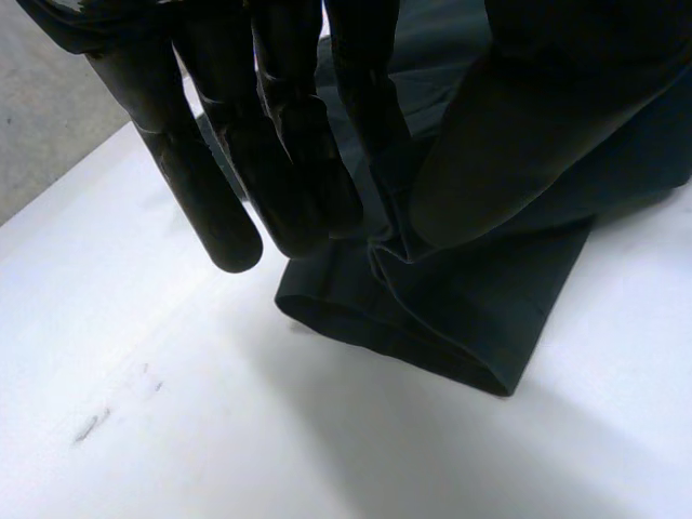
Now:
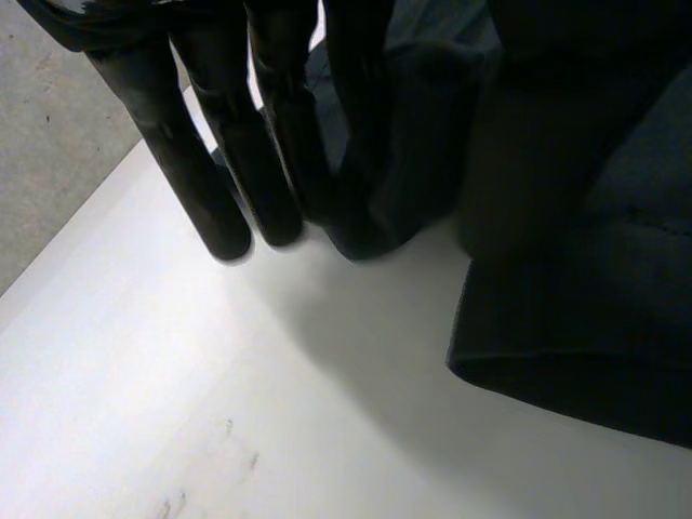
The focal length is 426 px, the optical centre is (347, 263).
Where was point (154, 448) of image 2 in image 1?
[88, 385]
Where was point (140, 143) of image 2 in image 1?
[94, 152]
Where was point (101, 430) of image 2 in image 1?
[45, 377]
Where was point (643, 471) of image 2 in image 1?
[354, 376]
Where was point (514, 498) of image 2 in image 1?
[295, 393]
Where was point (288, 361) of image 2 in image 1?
[191, 327]
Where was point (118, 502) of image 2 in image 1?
[57, 420]
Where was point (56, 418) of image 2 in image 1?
[3, 372]
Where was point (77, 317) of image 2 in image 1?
[25, 297]
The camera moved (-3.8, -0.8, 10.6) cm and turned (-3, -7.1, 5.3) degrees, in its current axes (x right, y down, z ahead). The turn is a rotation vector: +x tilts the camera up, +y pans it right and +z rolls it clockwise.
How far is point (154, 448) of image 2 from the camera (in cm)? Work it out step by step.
In image 1: (88, 385)
Lens distortion: small
Corrected for the turn = (88, 385) rotated by (3, 7.1, -5.3) degrees = (169, 374)
Shift in y = 374 - 448 = -74 px
Pixels from centre = 374 - 263 = 111 px
Depth = (focal length * move down - pixels from centre * move ahead) / shift = (426 * (-0.8) - 111 * 10.6) / (-74) = (-340.8 - 1176.6) / (-74) = -1517.4 / (-74) = 20.5 cm
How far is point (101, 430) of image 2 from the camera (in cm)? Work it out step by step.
In image 1: (45, 377)
Lens distortion: small
Corrected for the turn = (45, 377) rotated by (3, 7.1, -5.3) degrees = (131, 369)
Shift in y = 369 - 430 = -61 px
Pixels from centre = 369 - 263 = 106 px
Depth = (focal length * move down - pixels from centre * move ahead) / shift = (426 * (-0.8) - 106 * 10.6) / (-61) = (-340.8 - 1123.6) / (-61) = -1464.4 / (-61) = 24.0 cm
